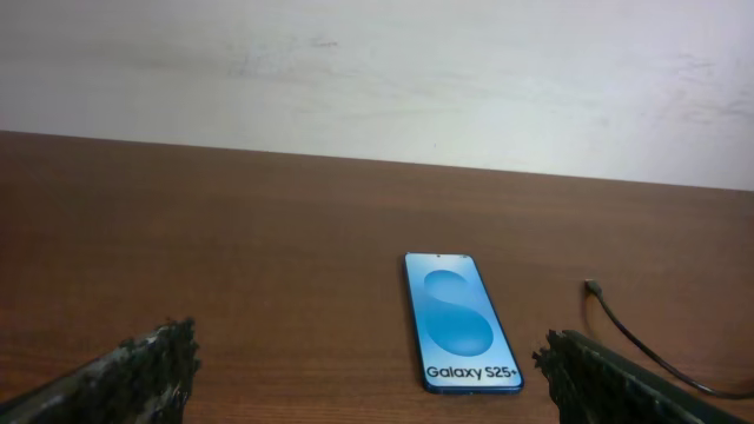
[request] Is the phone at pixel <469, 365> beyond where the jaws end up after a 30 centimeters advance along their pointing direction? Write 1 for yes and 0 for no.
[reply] 0
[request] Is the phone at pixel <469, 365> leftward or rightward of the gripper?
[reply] right
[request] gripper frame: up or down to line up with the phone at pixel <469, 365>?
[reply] down
